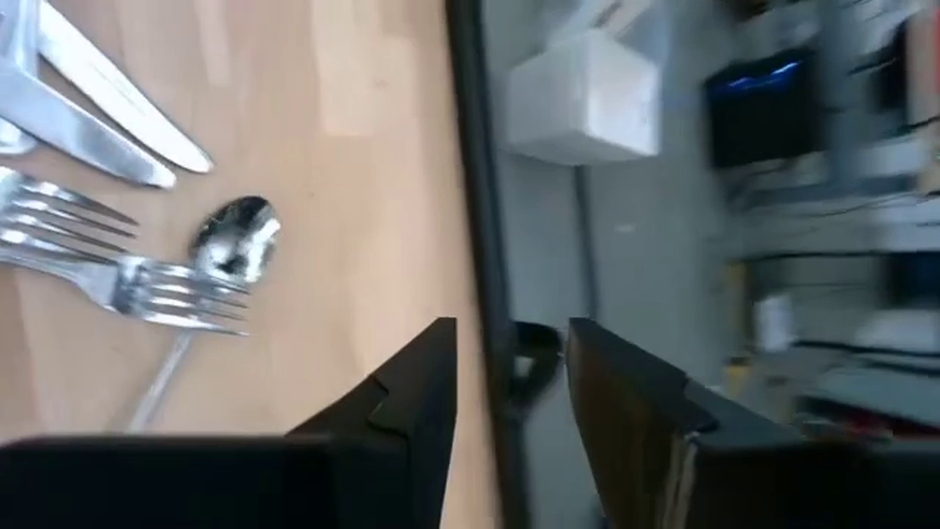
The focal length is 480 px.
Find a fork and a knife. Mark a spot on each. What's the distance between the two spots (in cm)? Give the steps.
Fork: at (149, 288), depth ≈ 22.4 cm
Knife: at (69, 52), depth ≈ 20.5 cm
Difference across the image ≈ 10.5 cm
Depth difference = 22.4 − 20.5 = 1.9 cm
Distance = √(difference across the image² + depth difference²) = √(10.5² + 1.9²) = 10.7 cm
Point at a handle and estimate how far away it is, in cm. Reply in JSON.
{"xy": [149, 404], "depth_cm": 22.3}
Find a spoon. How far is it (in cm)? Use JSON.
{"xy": [232, 243], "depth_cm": 23.4}
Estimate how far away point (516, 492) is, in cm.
35.6
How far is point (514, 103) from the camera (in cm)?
152.7
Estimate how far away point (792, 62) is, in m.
2.264
